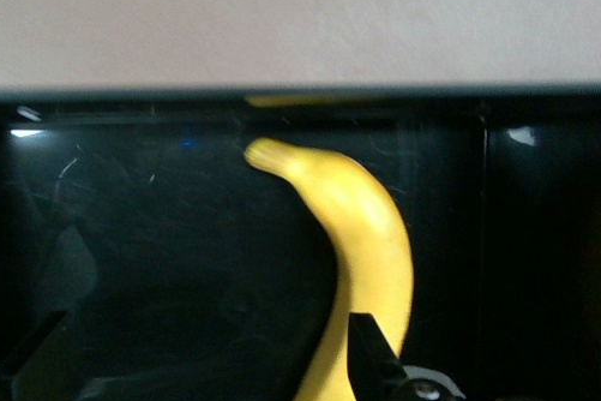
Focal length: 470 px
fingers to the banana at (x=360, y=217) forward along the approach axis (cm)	7.4
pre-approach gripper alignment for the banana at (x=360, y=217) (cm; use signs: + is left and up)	(-7.1, +2.8)
